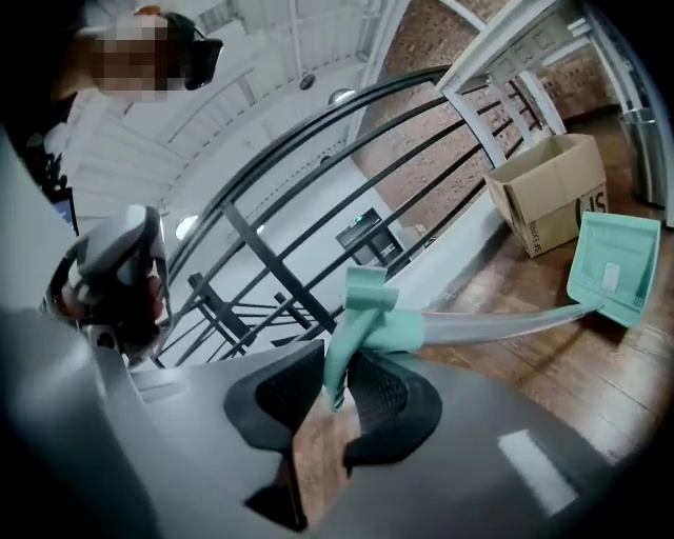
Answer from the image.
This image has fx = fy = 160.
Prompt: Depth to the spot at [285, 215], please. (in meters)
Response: 5.39 m

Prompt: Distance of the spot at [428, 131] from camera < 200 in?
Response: Yep

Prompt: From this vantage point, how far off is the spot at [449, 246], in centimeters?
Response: 69 cm

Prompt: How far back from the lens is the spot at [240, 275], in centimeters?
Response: 498 cm

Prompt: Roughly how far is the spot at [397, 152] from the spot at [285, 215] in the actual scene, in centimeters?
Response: 404 cm

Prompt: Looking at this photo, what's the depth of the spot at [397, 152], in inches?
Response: 126 in

